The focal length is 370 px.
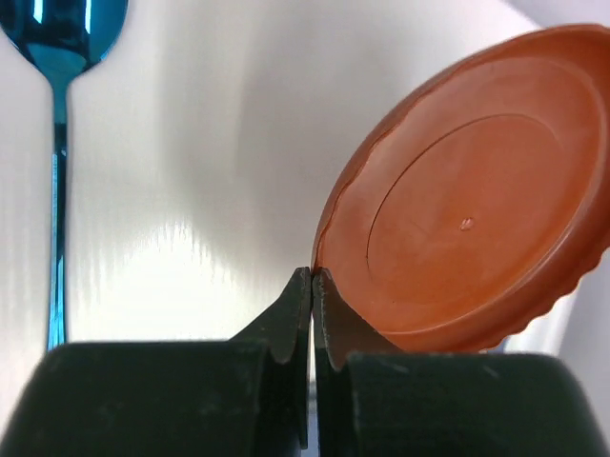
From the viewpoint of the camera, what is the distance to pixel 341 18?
7.72 inches

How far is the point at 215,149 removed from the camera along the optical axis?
0.569 feet

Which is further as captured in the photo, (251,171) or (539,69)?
(251,171)

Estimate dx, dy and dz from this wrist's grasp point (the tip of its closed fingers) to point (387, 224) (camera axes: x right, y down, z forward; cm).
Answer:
(3.3, -2.1, 1.3)

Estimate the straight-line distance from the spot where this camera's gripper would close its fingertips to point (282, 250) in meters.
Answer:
0.065

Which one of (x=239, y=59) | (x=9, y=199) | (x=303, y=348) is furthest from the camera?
(x=239, y=59)

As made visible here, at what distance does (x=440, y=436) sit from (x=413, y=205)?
0.465ft

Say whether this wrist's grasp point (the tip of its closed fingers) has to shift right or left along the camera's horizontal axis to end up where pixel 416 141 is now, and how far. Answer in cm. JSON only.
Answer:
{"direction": "right", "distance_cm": 4.1}

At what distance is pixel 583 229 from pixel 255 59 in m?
0.193

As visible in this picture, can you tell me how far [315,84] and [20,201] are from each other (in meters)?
0.141

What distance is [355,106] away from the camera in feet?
0.710

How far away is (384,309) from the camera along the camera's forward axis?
18.5 centimetres

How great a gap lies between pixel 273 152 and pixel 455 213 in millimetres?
95

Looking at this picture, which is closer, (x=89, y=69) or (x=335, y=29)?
(x=89, y=69)

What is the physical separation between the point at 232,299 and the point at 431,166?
12.1cm

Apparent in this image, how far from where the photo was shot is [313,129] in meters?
0.203

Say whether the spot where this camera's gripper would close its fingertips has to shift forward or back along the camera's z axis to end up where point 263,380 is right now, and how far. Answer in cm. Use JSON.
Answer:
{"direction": "back", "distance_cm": 11.1}

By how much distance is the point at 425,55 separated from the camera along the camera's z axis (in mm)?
241

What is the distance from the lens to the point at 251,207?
192 millimetres

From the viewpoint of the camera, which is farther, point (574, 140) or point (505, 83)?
point (574, 140)

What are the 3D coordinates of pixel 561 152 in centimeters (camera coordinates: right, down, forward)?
(12.3, -3.7, 18.0)

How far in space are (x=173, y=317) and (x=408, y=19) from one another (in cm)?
21.7

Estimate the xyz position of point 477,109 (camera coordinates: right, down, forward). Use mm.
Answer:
(67, -48, 148)

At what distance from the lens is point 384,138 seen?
131 mm

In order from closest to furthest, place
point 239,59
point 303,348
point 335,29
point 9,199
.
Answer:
point 303,348 → point 9,199 → point 239,59 → point 335,29

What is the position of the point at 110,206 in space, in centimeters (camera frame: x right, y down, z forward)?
(-8.2, -0.9, 15.3)

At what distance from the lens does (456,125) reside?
0.149 m
